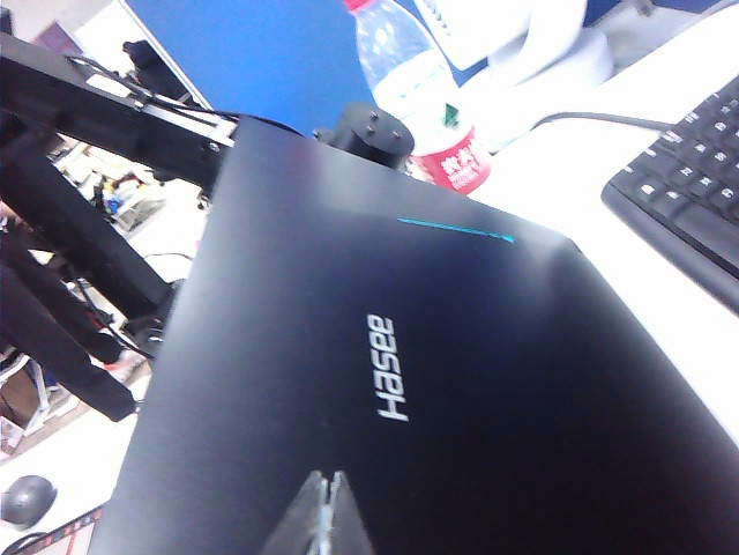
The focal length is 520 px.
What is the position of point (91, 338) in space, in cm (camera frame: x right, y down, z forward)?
(-28.9, 6.4, 53.7)

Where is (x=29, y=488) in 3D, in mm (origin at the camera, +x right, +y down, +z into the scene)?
(-427, 262, 646)

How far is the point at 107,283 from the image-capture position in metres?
0.512

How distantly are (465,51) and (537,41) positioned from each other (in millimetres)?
79

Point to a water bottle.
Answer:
[420,100]

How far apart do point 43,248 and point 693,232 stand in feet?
1.704

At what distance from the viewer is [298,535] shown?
79mm

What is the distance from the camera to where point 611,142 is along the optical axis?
446mm

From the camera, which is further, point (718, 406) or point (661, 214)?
point (661, 214)

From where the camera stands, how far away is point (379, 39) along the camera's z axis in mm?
391

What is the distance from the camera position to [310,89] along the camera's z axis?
73.4cm

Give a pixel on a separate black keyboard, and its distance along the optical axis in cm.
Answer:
[681, 172], 35.0 cm

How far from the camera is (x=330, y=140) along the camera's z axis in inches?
15.73

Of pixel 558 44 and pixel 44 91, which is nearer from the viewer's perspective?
pixel 44 91

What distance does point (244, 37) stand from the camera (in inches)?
27.27

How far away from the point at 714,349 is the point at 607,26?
615 mm

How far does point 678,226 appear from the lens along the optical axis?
1.072ft

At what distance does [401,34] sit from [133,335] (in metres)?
0.390
